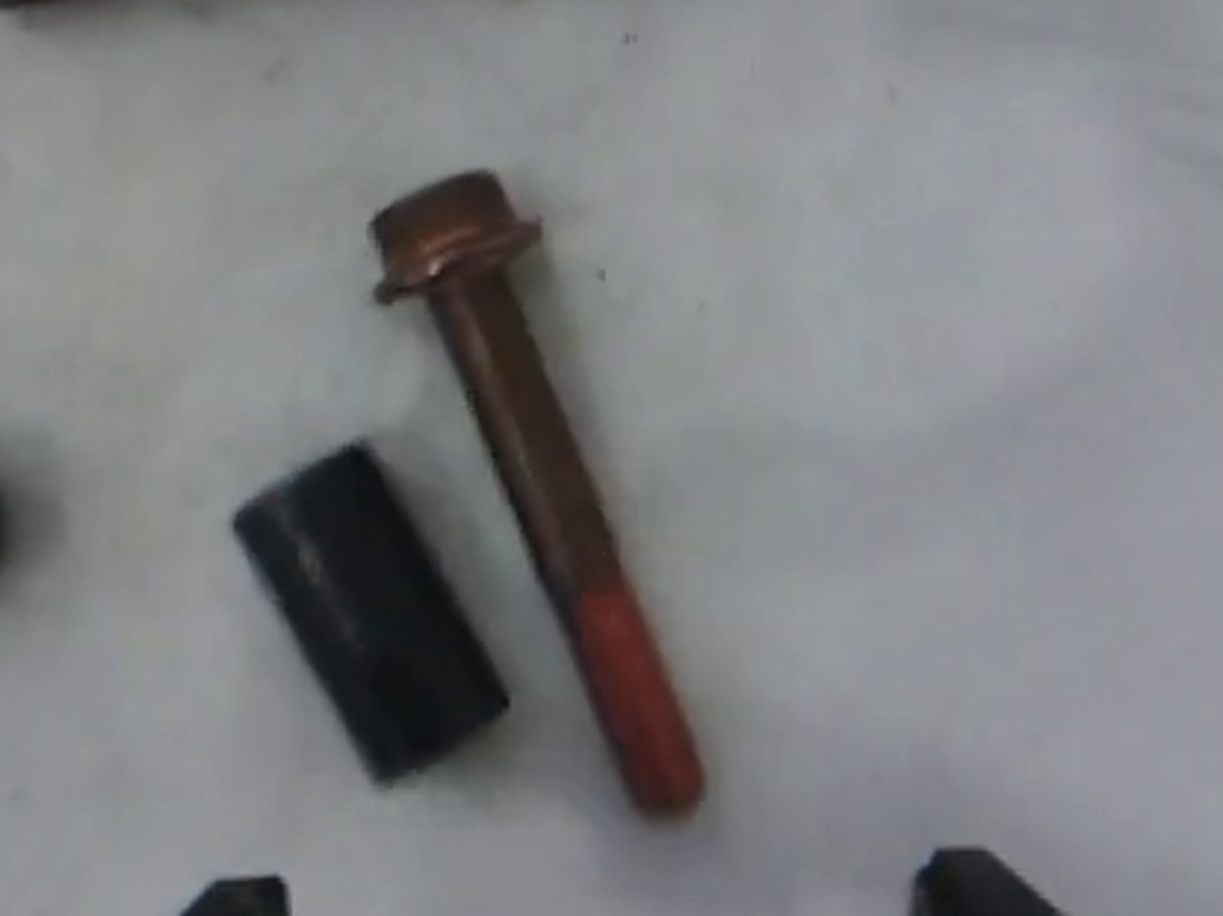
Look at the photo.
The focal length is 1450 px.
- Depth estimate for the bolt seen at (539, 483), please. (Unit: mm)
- Around 161 millimetres.
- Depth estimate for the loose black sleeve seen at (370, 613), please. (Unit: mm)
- Around 153 millimetres.
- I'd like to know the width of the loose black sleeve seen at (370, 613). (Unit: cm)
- I'd estimate 1.7 centimetres.
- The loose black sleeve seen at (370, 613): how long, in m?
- About 0.034 metres, I think.
